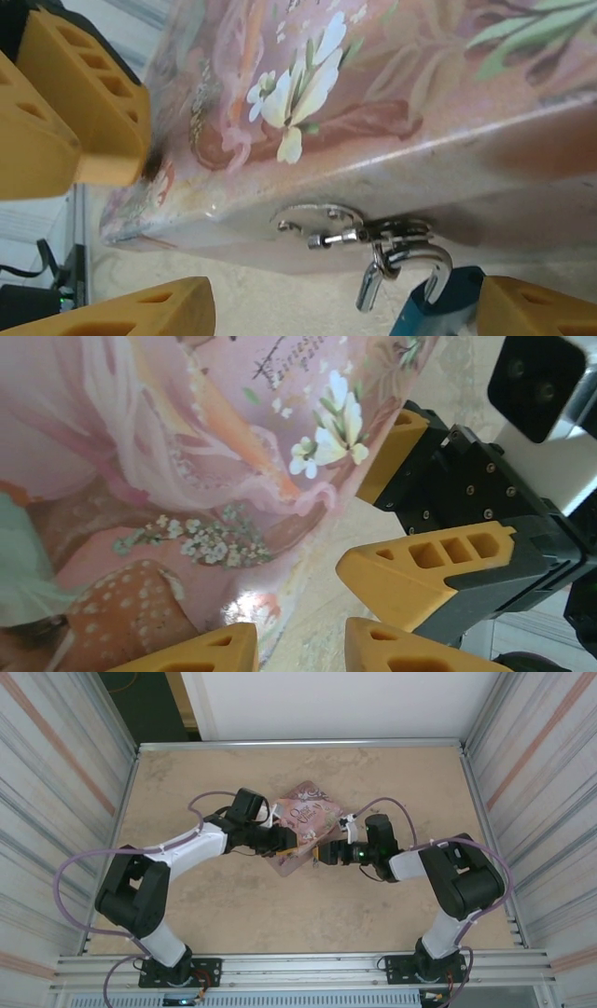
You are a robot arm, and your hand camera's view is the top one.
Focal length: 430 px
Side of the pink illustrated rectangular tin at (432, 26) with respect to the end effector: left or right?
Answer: Right.
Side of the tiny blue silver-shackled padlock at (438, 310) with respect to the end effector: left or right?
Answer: Right.
